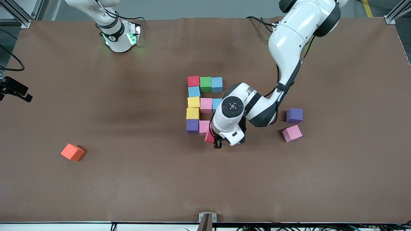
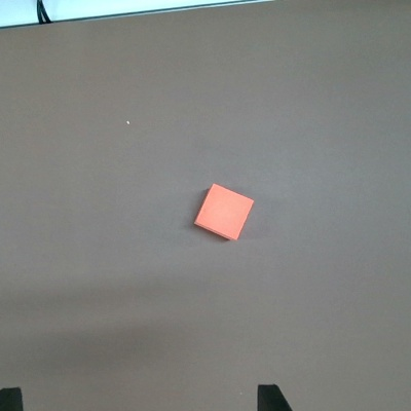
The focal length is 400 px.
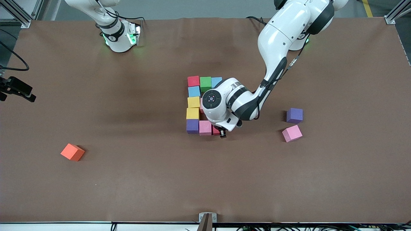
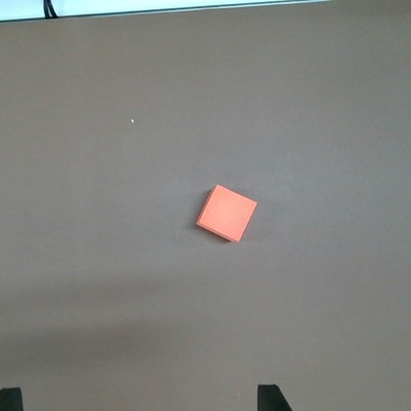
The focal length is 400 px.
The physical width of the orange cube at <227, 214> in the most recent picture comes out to 7 centimeters.
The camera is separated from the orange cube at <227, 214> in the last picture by 55 centimeters.
